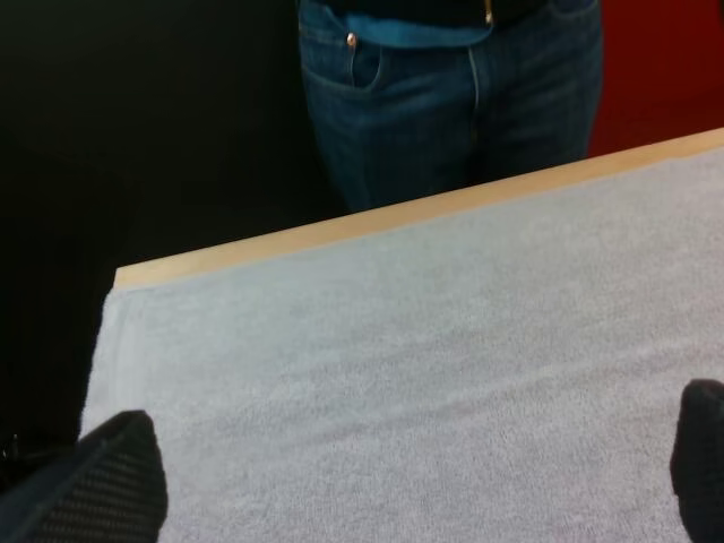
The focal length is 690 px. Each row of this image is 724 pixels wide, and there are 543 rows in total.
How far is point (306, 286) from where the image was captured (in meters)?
0.671

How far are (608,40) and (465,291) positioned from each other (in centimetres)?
56.8

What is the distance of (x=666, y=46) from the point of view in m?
1.019

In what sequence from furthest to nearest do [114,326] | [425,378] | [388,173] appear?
[388,173] > [114,326] > [425,378]

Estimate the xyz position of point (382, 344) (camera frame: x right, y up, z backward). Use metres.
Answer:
(0.005, -0.052, -0.593)

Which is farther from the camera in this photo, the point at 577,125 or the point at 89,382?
the point at 577,125

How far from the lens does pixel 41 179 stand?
0.953m

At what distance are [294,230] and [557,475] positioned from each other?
0.398 metres

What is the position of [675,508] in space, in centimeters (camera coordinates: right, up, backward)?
(18.9, -14.2, -43.8)

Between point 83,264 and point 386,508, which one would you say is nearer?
point 386,508

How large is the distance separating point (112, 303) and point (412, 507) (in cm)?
40.2

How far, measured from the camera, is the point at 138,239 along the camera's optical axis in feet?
3.335

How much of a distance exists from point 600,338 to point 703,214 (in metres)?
0.196

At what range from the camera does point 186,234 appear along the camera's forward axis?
1.024 metres

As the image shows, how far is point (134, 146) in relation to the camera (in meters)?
0.939

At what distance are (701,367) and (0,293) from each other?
96.9 centimetres

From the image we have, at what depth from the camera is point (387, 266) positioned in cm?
67.5

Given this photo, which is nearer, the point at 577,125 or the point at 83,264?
the point at 577,125

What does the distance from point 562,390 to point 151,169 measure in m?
0.672

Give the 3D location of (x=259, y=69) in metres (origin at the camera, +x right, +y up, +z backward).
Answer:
(-0.151, 0.277, -0.895)

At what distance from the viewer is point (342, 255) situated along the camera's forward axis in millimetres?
701

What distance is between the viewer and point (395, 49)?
0.711 meters

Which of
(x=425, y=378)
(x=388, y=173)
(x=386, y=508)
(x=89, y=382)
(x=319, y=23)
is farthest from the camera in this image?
(x=388, y=173)
